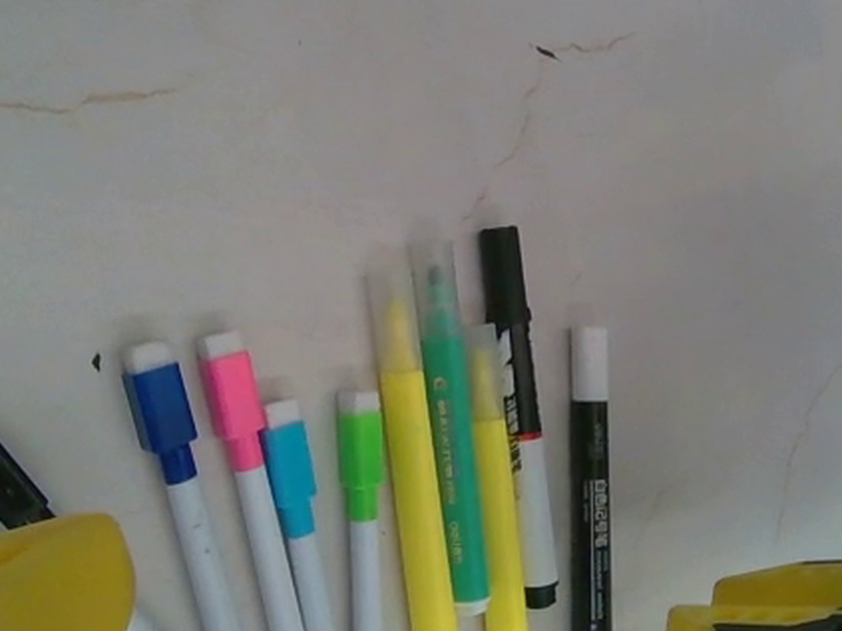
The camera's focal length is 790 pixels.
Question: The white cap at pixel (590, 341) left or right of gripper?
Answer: right

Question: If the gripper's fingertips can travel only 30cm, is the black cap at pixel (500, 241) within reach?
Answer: Yes

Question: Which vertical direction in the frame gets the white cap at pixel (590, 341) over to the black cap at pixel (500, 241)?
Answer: up

